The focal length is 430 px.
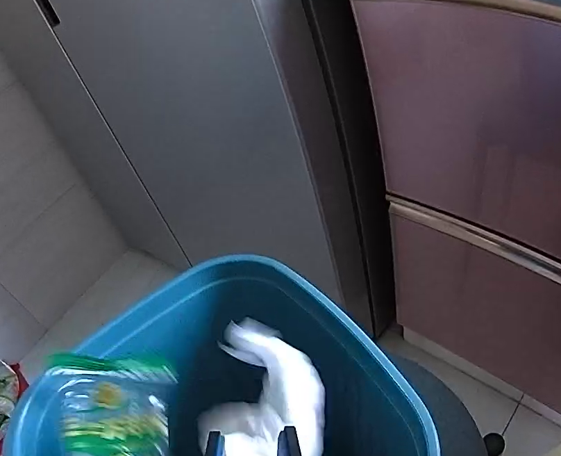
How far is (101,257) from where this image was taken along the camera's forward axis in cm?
136.4

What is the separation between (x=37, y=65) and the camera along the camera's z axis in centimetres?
84.8

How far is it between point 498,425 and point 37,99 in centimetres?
133.0

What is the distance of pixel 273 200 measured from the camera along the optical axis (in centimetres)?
65.4

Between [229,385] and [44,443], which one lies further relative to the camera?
[229,385]

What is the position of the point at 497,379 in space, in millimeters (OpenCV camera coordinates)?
(409, 254, 682)

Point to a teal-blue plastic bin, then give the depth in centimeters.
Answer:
(389, 414), 16.5 centimeters

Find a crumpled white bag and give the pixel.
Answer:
(271,414)

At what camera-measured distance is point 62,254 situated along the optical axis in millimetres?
1253

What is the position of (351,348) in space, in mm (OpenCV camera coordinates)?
(33, 54, 187)

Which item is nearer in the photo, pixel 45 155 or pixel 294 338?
pixel 294 338

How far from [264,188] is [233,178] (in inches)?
2.54

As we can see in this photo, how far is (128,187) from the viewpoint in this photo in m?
1.018

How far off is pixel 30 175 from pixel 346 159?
97.1 centimetres

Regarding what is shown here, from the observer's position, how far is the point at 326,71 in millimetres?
517

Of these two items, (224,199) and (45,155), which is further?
(45,155)

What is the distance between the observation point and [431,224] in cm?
59.0

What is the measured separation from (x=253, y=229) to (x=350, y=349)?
0.578 meters

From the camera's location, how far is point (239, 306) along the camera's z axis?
25.3cm
